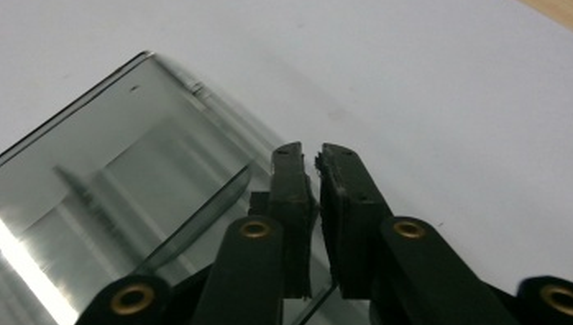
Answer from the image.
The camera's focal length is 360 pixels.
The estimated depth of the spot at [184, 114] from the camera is 194 millimetres.
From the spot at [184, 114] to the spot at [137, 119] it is 26 millimetres.
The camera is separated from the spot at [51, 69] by 207 millimetres.
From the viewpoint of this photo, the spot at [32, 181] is 180 millimetres away.
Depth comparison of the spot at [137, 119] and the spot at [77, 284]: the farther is the spot at [137, 119].
